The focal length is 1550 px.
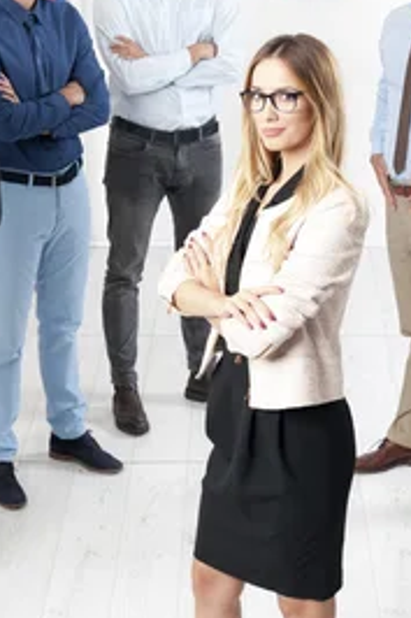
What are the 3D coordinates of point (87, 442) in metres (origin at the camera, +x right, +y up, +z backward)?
(-0.37, -0.42, -4.90)

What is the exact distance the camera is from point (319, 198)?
2.87m

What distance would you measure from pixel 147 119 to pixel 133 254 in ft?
1.47

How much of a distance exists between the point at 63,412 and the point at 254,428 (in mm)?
1976

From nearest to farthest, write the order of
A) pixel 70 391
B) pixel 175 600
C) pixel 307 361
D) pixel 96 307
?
pixel 307 361
pixel 175 600
pixel 70 391
pixel 96 307

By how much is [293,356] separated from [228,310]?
0.49 feet

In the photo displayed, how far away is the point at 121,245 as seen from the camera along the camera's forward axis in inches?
202

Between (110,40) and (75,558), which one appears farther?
(110,40)

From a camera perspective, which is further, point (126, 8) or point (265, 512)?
point (126, 8)

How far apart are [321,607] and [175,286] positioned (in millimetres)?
683

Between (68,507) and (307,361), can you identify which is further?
(68,507)

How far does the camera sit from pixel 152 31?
16.8 ft

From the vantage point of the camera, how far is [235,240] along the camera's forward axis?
2.99 metres

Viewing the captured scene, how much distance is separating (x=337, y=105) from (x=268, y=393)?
0.56m

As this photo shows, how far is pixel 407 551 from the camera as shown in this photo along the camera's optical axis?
4329 mm

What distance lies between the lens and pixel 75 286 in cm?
471

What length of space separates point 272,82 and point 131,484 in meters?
2.20

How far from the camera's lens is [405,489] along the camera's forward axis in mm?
4728

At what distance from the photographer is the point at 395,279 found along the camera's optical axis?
4.69m

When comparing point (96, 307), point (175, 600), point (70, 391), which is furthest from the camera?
point (96, 307)

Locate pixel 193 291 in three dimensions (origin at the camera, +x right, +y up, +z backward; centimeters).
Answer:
(-2, 3, -296)

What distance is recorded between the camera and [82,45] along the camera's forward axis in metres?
4.65

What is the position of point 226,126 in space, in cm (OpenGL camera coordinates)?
(10, 88, -746)
